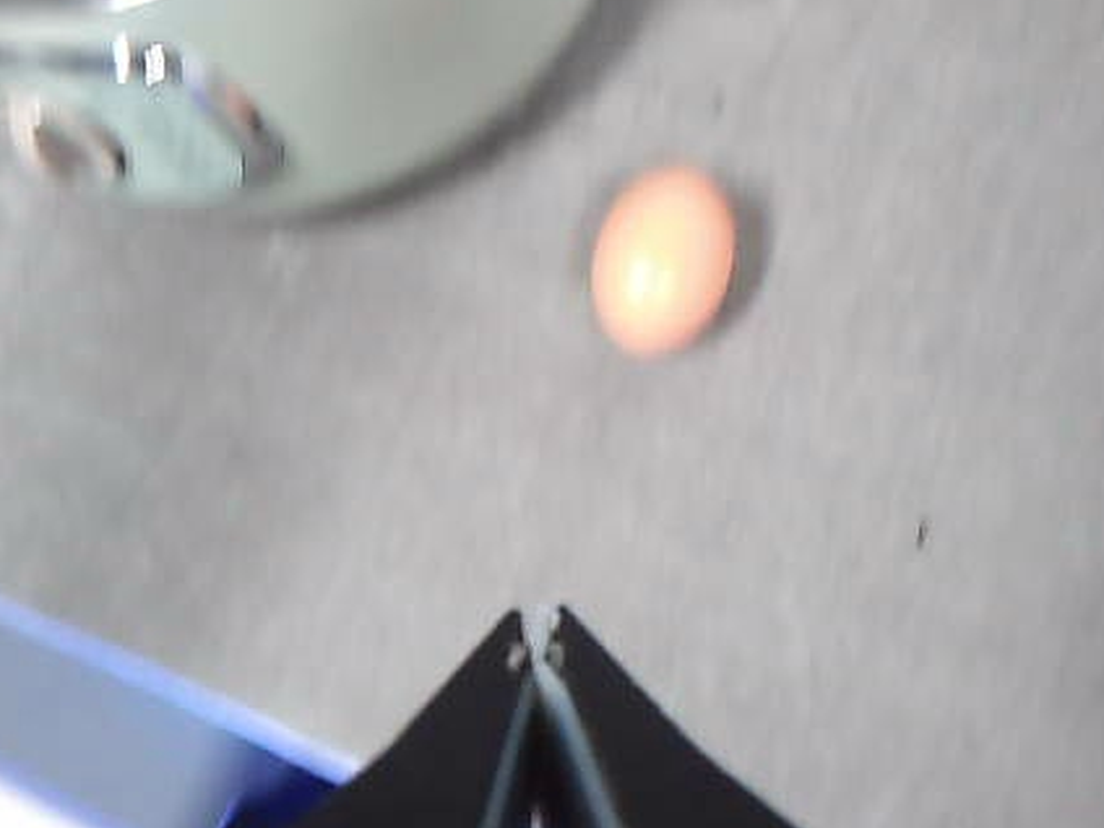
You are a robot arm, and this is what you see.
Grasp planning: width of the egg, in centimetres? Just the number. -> 4.4
